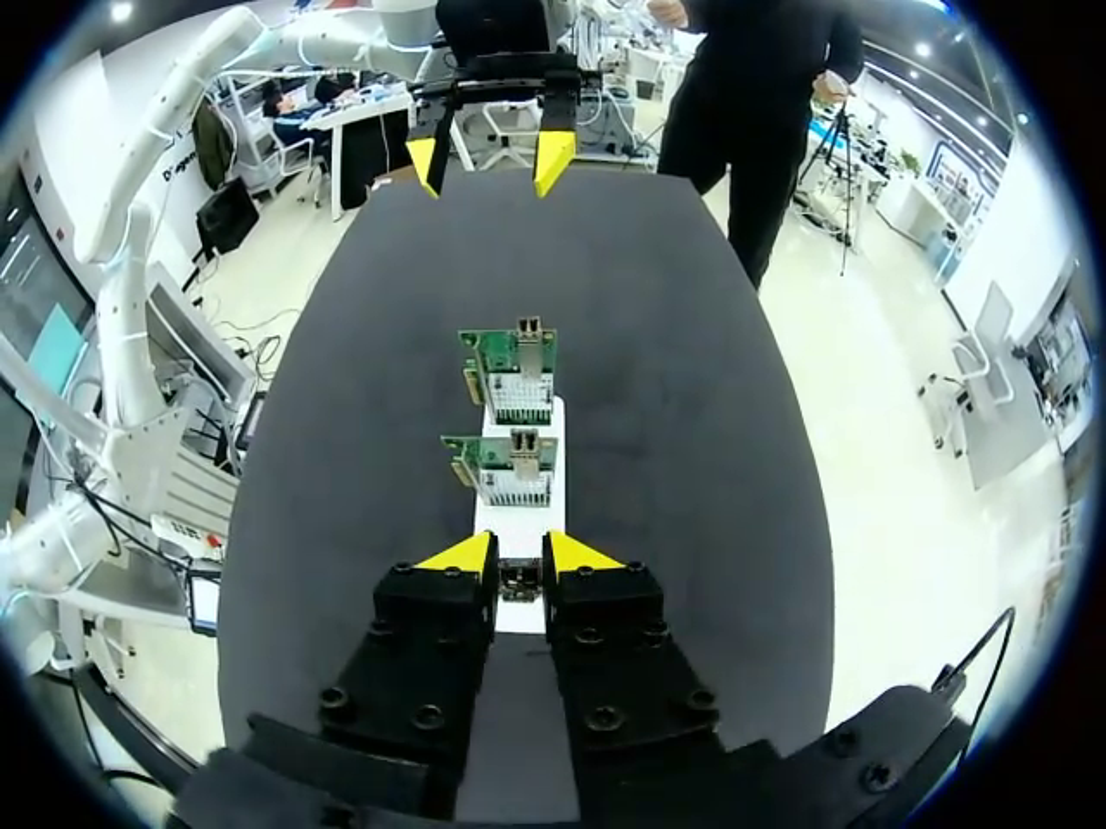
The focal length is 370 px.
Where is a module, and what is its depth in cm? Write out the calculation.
Position in the image: (508, 370)
Endpoints: (464, 372), (553, 372)
Apparent span = 553 - 464 = 89 px
True span ≈ 6.7 cm
Depth = focal length * true span / apparent span = 370 * 6.7 / 89 = 27.9 cm
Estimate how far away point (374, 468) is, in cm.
34.4
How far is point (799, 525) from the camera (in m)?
0.286
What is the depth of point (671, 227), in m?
0.518
